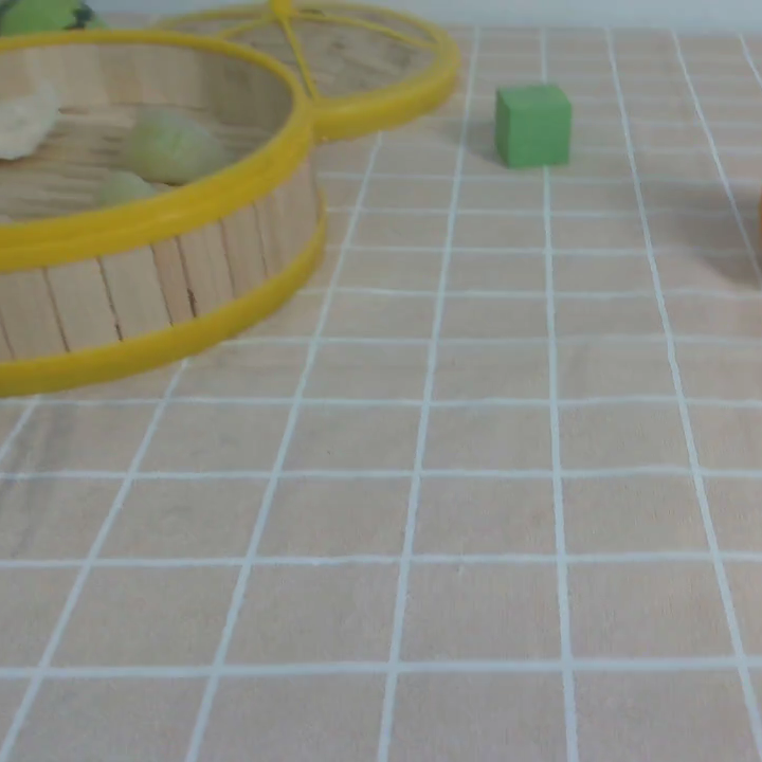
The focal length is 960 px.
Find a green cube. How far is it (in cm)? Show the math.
Pixel: (533, 109)
Opposite edges: (533, 86), (533, 166)
Size in the image = 166 - 86 = 80 px
Actual size: about 4.4 cm
Depth = focal length * actual size / size in the image = 960 * 4.4 / 80 = 52.8 cm
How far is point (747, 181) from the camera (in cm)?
51.3
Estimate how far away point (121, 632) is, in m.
0.273
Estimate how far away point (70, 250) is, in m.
0.335
